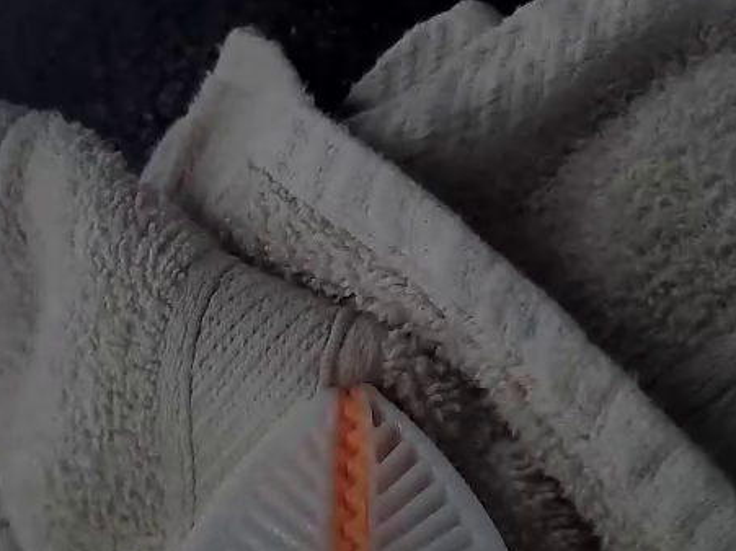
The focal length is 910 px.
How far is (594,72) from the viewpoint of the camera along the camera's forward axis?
0.12m

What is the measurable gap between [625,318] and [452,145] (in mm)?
38

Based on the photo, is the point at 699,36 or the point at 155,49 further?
the point at 155,49

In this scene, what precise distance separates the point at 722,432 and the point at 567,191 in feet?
0.14

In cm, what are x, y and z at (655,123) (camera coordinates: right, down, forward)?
(4.1, -2.2, 12.2)

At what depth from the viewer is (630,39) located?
120mm

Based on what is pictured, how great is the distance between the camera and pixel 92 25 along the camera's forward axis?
258mm

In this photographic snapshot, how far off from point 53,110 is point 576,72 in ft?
0.59

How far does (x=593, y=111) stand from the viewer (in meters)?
0.13

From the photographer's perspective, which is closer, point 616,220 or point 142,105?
point 616,220

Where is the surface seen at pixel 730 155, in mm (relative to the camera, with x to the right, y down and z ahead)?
(50, -16, 113)

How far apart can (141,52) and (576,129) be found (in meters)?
0.14

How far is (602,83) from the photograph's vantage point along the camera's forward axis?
0.409ft

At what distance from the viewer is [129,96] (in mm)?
226

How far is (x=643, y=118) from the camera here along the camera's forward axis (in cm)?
12.3

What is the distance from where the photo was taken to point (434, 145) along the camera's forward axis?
137mm

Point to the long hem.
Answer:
(454,255)

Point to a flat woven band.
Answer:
[257, 352]
